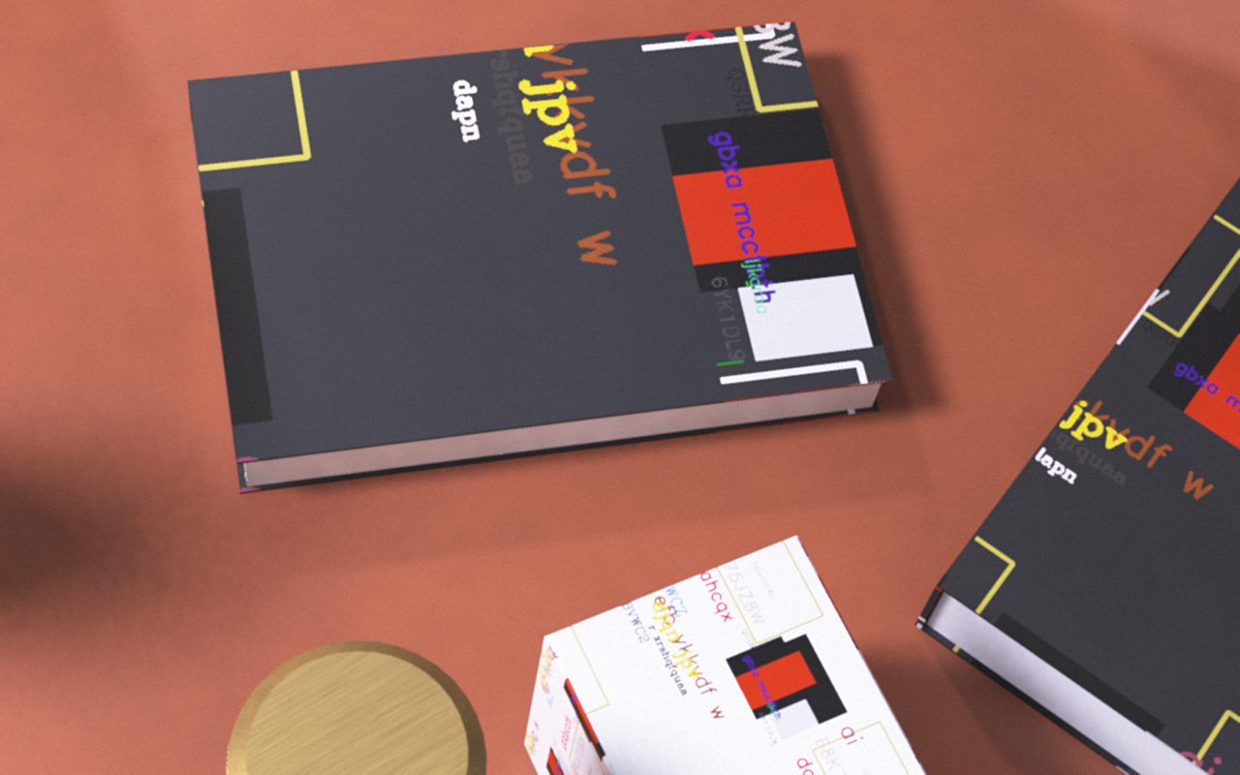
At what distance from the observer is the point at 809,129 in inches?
28.08

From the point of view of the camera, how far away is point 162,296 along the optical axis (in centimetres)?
68.8

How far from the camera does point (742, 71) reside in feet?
2.365

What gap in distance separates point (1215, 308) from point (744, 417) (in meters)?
0.138

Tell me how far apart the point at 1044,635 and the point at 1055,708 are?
1.10 inches

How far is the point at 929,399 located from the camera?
697 millimetres

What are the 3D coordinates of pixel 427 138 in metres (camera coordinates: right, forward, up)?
(-0.056, 0.699, 0.072)

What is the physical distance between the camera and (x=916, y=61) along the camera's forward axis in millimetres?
753

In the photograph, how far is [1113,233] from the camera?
73.0cm

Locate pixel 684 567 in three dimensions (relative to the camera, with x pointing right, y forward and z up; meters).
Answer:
(0.018, 0.665, -0.049)

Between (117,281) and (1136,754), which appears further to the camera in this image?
(117,281)

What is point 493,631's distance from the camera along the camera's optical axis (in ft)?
2.133

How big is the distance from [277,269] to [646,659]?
175mm

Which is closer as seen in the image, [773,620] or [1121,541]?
[773,620]

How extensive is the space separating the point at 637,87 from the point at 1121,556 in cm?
19.8

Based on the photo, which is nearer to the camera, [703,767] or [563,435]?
[703,767]

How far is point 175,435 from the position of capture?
0.668m
